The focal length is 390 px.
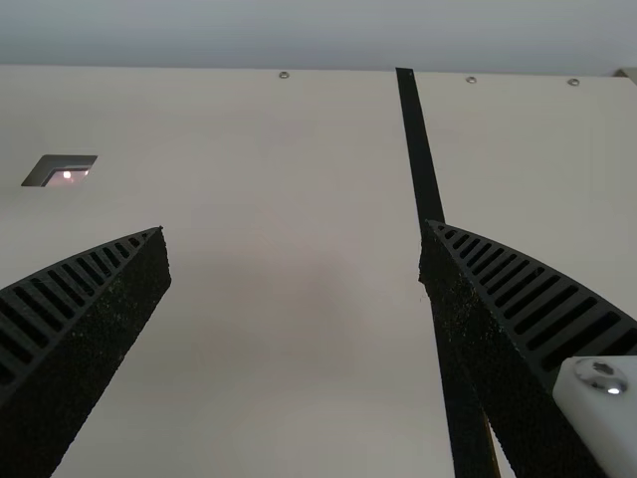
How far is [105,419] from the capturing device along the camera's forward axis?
0.860 feet

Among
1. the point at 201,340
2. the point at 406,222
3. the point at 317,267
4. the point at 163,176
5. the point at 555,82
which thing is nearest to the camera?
the point at 201,340

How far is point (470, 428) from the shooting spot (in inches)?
10.10

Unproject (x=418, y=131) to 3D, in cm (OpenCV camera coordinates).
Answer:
(11.6, -12.4, 45.5)

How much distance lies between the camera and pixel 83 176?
1.347 feet

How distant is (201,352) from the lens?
0.29m

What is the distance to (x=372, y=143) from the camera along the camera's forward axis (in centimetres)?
44.3

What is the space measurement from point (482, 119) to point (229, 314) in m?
0.38

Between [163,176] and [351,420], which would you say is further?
[163,176]

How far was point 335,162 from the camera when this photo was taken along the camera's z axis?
0.42 meters

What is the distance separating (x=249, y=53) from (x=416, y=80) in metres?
0.25

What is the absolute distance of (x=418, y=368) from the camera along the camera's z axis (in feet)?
0.93

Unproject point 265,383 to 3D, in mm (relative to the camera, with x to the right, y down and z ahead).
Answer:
(-38, 103, 277)

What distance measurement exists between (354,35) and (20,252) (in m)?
0.48

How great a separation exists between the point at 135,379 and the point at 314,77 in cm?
42.6

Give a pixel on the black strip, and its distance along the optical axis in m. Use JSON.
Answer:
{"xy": [420, 160], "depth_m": 0.425}

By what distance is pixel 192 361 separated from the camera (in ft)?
0.94

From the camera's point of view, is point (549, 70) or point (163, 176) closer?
point (163, 176)
